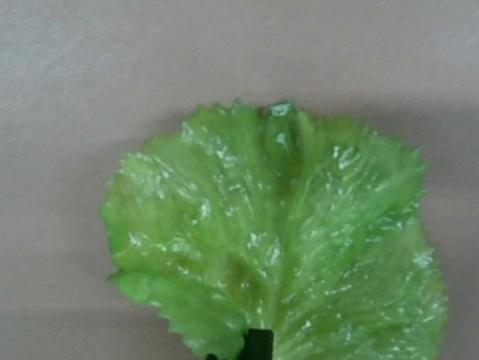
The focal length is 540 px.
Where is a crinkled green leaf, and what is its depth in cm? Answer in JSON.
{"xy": [257, 218], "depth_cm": 15.4}
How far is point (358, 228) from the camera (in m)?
0.16
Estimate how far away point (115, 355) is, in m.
0.19
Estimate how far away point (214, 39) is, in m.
0.18
